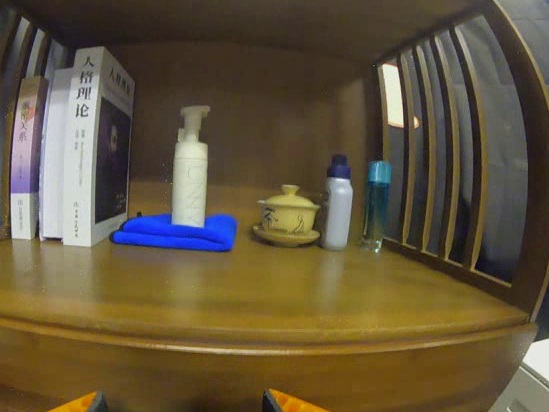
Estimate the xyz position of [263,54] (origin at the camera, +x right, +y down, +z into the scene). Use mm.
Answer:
(1, -293, 499)

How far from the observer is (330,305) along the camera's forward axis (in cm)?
21.2

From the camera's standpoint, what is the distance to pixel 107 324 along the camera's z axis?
0.145 meters

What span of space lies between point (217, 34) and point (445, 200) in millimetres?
418

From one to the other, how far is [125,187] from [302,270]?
0.303 metres

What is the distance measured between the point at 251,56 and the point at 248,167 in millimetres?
219

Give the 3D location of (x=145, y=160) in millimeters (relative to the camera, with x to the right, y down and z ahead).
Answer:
(-194, -86, 476)

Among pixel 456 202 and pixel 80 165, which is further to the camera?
pixel 456 202

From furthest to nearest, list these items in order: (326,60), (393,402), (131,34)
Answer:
1. (326,60)
2. (131,34)
3. (393,402)

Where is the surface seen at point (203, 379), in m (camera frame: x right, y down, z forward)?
(-0.032, 0.101, 0.143)

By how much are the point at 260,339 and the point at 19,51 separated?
1.495 ft

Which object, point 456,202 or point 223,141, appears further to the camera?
point 223,141

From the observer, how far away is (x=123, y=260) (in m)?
0.272

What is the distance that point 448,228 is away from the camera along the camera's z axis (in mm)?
345

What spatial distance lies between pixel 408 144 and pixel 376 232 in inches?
6.03

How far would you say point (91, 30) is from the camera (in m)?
0.380

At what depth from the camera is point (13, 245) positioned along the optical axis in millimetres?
272

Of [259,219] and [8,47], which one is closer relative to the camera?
[8,47]

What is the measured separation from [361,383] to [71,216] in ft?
1.063

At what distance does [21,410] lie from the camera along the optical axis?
11.8cm

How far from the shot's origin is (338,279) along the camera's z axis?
0.925 ft

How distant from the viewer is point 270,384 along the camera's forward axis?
5.91 inches

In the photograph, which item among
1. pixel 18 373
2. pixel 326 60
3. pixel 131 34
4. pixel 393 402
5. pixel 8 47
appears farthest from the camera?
pixel 326 60
